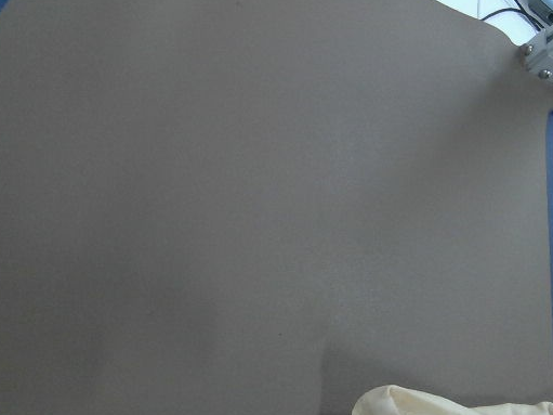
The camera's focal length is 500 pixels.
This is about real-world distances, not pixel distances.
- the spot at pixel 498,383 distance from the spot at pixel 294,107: 8.4 in
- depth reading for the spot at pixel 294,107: 12.9 in
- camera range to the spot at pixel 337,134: 13.1 in
